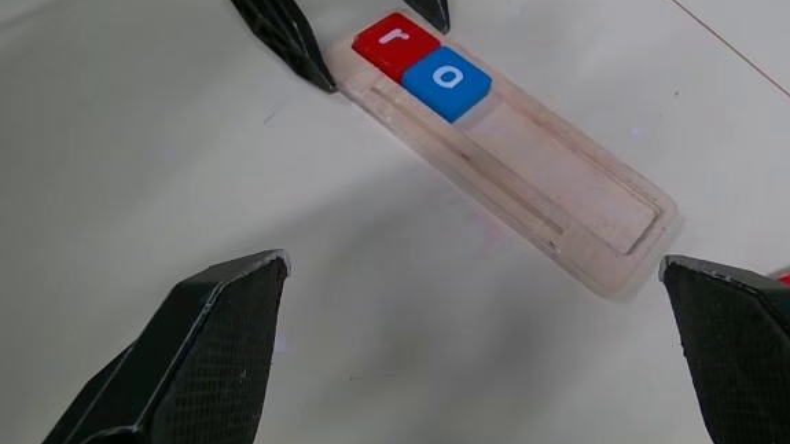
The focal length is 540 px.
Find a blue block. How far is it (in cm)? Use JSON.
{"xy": [444, 80], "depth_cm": 25.2}
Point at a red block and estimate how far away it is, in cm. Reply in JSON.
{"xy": [395, 44], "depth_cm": 25.8}
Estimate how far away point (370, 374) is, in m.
0.18
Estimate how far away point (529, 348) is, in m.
0.20
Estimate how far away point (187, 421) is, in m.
0.06
